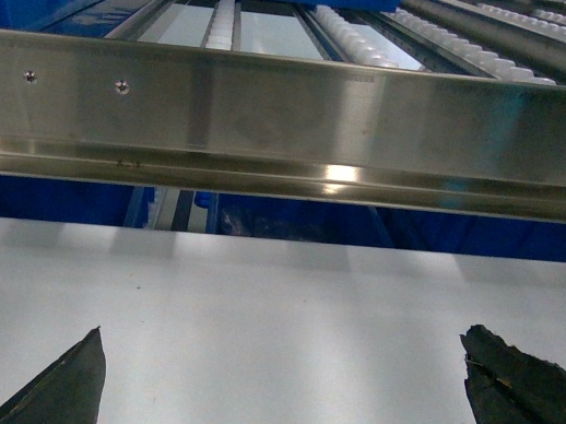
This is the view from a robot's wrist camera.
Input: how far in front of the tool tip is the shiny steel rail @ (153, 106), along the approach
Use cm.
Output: Approx. 21.8 centimeters
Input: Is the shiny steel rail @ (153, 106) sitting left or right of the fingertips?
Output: Left
